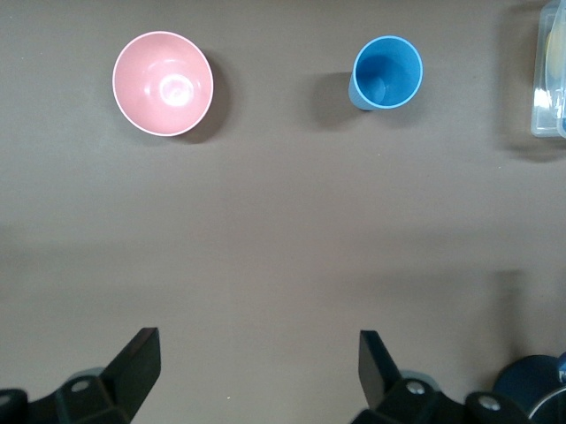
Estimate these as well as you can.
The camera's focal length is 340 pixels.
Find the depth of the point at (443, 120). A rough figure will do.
0.51 m.
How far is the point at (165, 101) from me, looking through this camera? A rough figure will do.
0.51 m.
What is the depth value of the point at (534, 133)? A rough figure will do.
0.51 m.
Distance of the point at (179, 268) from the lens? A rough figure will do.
0.55 m.
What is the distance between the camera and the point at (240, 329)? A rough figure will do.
0.56 m.
